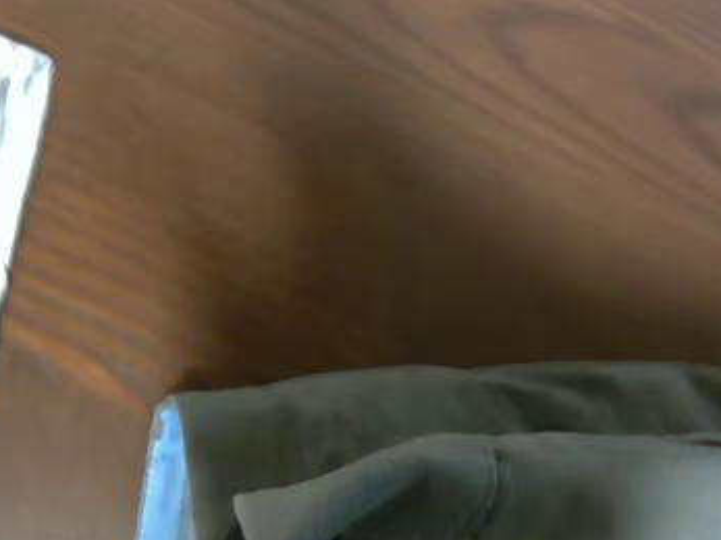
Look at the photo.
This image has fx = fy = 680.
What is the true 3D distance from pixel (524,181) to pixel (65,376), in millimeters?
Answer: Looks like 235 millimeters.
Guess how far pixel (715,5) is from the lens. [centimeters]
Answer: Roughly 42.5 centimeters.
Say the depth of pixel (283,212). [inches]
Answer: Depth: 12.0 inches.
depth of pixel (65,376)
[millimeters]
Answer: About 257 millimeters from the camera.
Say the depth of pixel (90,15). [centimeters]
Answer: 30.7 centimeters from the camera.
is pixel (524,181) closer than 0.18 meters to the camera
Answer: no
